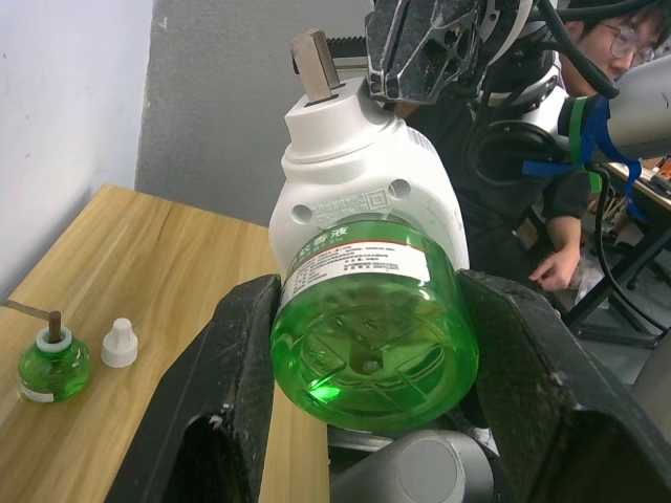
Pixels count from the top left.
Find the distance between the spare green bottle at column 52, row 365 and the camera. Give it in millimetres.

300 mm

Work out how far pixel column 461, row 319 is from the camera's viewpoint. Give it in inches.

3.2 in

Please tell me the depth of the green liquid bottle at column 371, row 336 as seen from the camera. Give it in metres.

0.083 m

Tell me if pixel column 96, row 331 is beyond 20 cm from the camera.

Yes

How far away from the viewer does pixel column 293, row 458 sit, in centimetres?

33.9 cm

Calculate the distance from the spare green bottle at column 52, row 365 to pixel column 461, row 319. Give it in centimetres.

32.6 cm

